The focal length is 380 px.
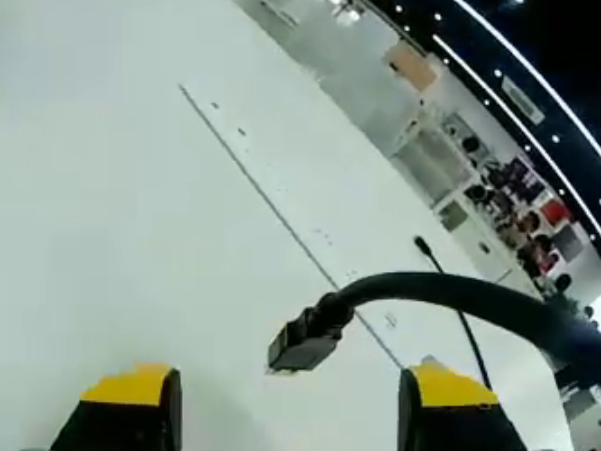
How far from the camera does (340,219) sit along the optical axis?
1.206 feet

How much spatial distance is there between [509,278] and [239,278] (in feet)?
7.046

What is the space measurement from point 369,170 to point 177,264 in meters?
0.484

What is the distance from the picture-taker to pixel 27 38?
0.179 meters

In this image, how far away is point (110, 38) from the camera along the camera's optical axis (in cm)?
26.5

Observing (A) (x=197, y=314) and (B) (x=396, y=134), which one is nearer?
(A) (x=197, y=314)

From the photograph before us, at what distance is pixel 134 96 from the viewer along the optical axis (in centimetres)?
23.9

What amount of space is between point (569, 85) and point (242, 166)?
5128 millimetres

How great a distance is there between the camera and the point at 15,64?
15.9cm

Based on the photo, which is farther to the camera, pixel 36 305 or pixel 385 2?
pixel 385 2

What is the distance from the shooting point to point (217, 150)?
278 mm

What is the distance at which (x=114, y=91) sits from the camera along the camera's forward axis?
0.223 meters

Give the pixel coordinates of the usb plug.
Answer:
(304, 341)

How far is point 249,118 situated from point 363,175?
243mm

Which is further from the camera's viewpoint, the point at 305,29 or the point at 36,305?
the point at 305,29

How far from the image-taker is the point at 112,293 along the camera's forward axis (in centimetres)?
13.5

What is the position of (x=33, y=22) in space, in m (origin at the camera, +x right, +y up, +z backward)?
(-0.189, 0.138, -0.192)

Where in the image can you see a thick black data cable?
(553, 332)

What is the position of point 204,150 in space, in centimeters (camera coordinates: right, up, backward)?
(-6.9, 5.3, -26.6)
